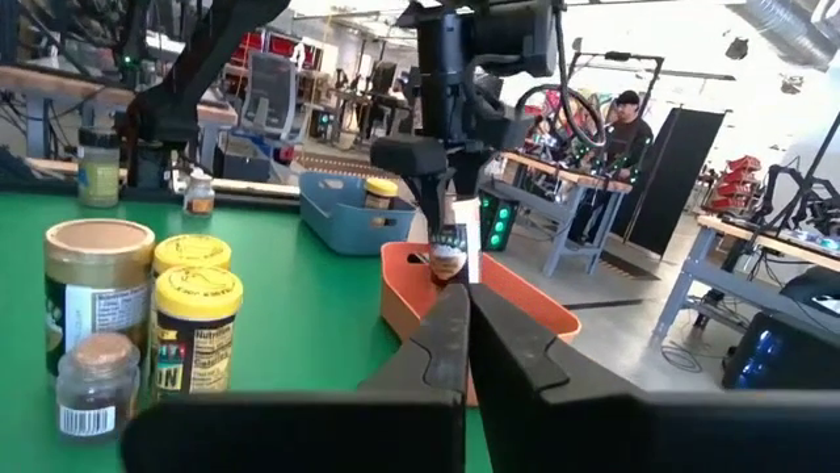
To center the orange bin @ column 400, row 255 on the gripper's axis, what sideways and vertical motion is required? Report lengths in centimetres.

Left 3.2 centimetres and down 14.4 centimetres

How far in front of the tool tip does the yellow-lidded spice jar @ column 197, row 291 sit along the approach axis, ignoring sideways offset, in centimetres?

13.4 centimetres

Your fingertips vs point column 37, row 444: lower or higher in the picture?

Higher

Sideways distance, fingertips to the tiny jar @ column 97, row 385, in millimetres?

Left 199 millimetres

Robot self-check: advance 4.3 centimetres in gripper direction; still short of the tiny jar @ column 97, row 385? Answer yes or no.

Yes

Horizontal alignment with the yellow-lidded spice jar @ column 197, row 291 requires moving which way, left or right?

Left

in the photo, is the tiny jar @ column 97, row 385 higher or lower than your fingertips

Lower

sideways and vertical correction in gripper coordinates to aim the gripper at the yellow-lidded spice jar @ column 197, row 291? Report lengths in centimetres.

Left 14.6 centimetres and down 6.6 centimetres

